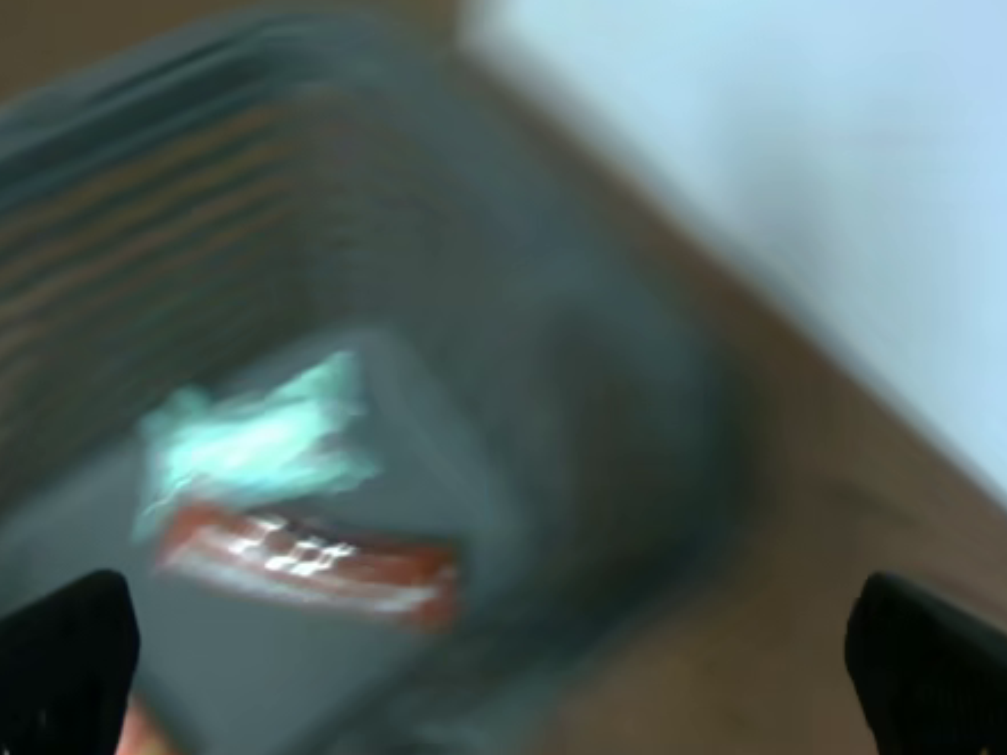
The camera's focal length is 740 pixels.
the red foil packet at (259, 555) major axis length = 18.7 centimetres
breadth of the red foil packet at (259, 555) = 4.6 centimetres
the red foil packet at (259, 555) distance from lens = 46.0 centimetres
